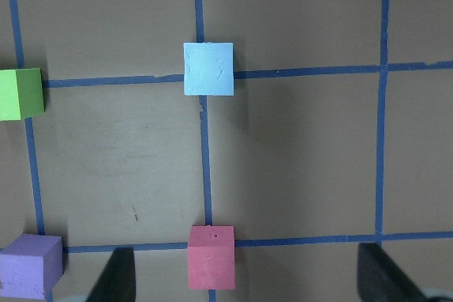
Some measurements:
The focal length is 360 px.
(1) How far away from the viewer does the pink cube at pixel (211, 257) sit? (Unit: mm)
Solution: 477 mm
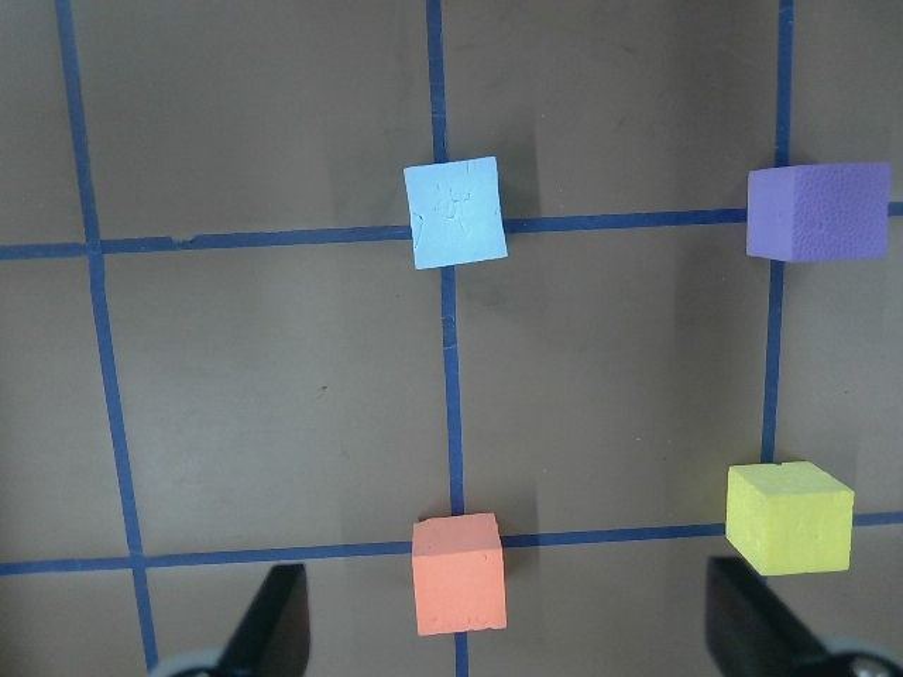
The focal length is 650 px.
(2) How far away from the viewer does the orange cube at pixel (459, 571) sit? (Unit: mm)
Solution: 444 mm
